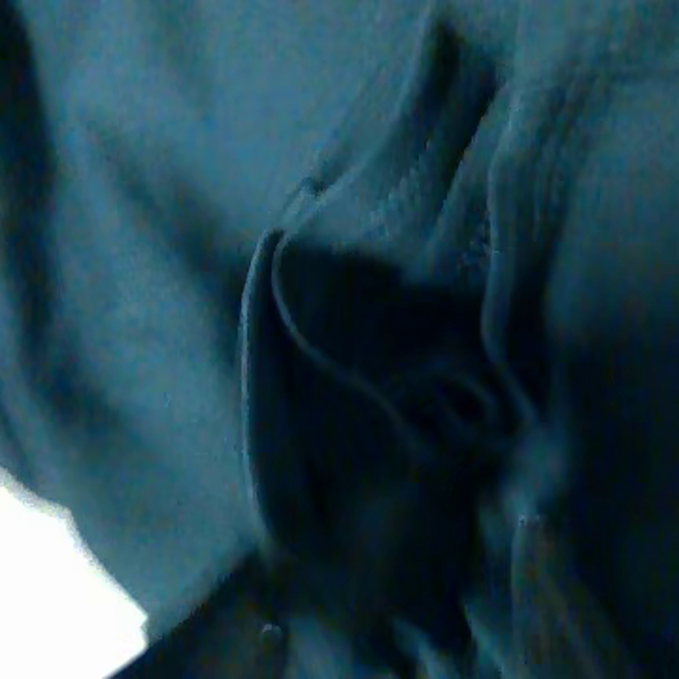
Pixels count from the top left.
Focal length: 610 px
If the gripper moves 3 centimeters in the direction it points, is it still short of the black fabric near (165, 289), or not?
Yes
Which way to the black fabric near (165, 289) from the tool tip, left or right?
Left
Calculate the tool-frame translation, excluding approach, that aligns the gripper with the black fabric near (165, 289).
5.3 centimeters left, then 2.6 centimeters up
